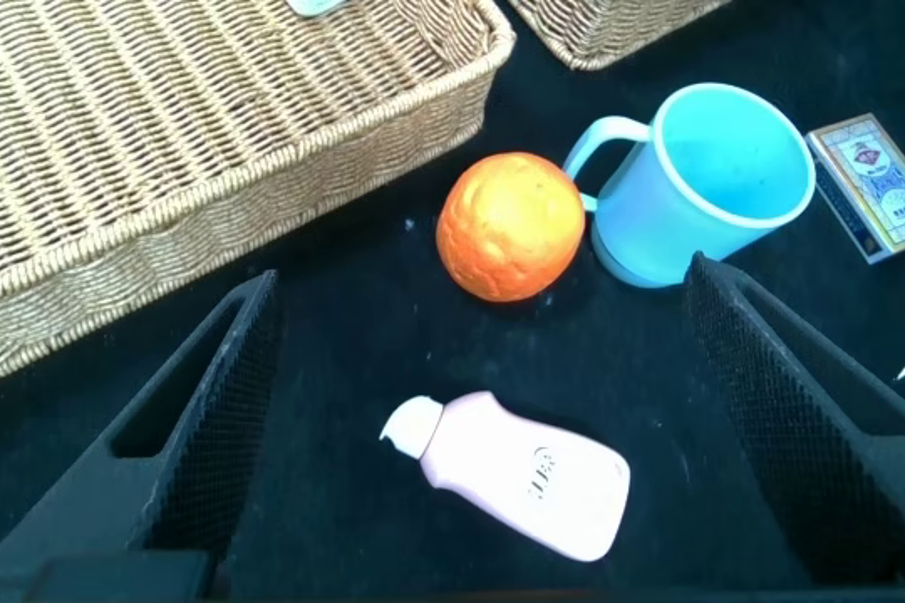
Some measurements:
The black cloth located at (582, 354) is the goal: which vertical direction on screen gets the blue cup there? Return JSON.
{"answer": "down"}
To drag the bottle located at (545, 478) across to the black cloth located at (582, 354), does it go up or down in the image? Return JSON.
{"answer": "up"}
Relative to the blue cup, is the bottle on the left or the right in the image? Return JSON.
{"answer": "left"}
